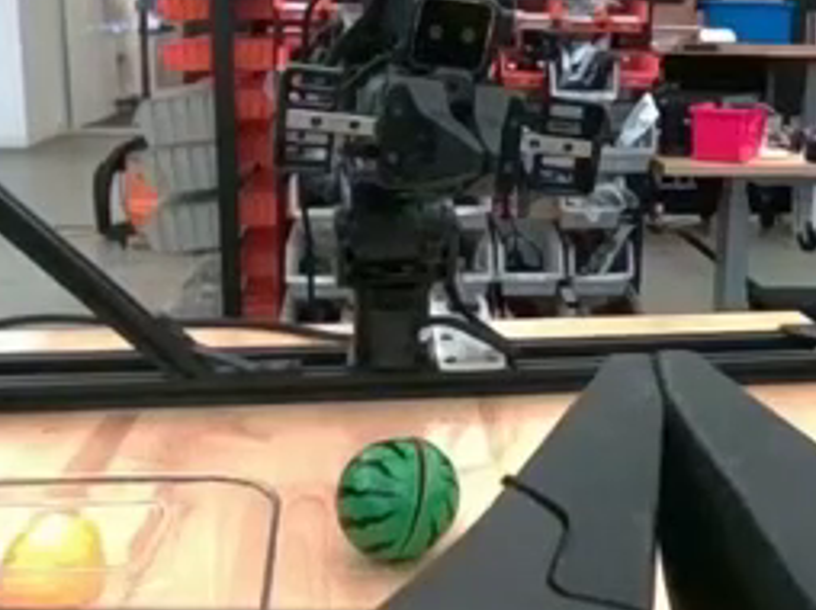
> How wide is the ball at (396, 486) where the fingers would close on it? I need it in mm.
61 mm
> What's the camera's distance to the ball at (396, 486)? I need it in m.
0.527 m
